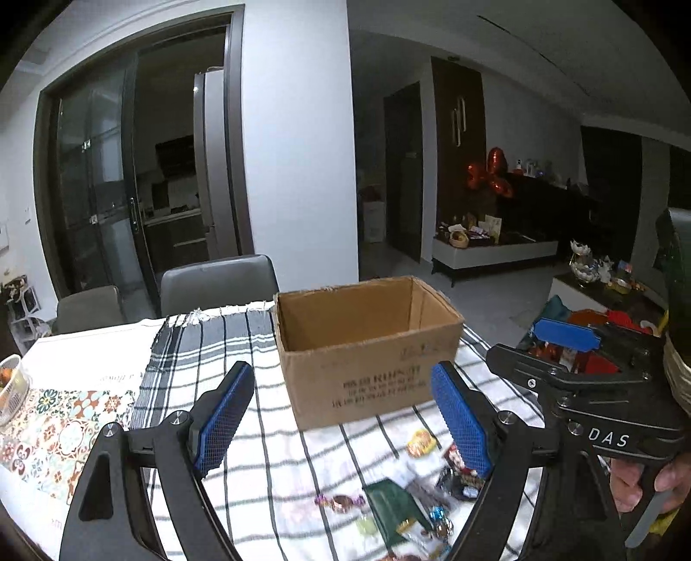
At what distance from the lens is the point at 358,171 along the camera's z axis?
3471 millimetres

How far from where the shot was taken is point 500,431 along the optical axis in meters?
0.07

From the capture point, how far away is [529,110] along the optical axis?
2117 millimetres

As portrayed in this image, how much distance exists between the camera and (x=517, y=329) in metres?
1.69

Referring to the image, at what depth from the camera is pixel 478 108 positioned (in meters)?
2.01

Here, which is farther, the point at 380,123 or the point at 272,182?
the point at 380,123

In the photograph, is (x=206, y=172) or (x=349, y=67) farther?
(x=206, y=172)

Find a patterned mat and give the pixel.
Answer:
(65, 423)

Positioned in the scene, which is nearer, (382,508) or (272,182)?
(382,508)

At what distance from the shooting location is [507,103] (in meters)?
2.04

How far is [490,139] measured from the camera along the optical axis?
219.9 cm

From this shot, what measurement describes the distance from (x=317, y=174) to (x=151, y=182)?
2.94m

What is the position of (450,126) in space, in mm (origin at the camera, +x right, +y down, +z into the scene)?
(1045, -1619, 2052)

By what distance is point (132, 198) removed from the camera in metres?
1.11

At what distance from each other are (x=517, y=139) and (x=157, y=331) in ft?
11.95

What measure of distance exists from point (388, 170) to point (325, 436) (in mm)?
3509

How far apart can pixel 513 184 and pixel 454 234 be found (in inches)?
43.63

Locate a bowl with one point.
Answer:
(11,384)

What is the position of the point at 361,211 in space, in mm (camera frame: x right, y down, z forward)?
(256, -1122, 3500)
